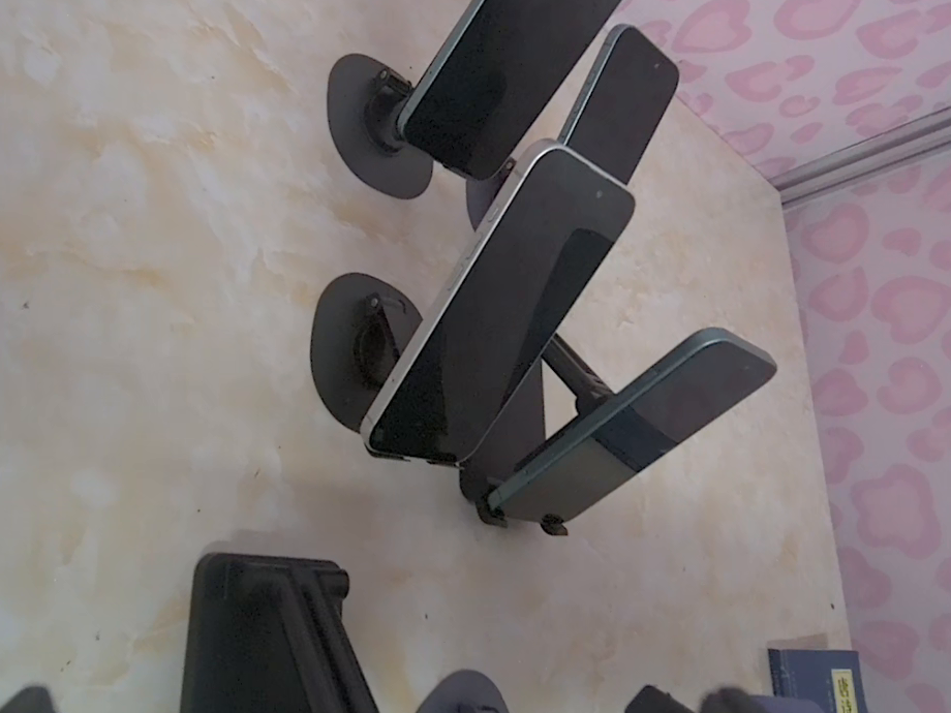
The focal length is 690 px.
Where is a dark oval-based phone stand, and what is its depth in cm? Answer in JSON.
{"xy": [370, 92], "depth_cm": 41.3}
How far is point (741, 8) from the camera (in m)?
0.662
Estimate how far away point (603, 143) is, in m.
0.420
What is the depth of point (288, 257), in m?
0.349
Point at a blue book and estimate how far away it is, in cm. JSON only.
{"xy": [810, 674], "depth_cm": 58.8}
